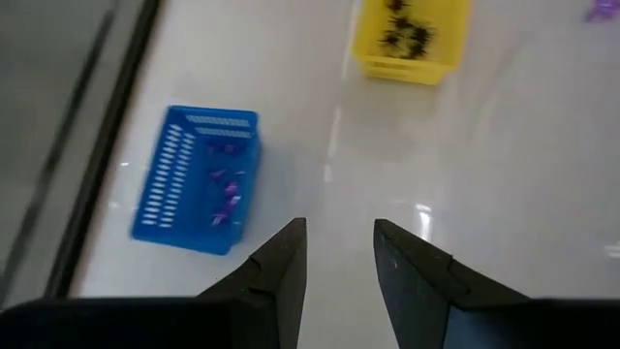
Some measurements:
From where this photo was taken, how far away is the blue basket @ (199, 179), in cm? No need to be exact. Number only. 39
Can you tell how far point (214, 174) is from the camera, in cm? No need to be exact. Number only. 39
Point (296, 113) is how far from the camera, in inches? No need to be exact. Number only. 16
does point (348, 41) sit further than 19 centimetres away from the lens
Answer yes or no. yes
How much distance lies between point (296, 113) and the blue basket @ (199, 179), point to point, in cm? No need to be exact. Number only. 15
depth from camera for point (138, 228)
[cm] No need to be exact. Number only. 33
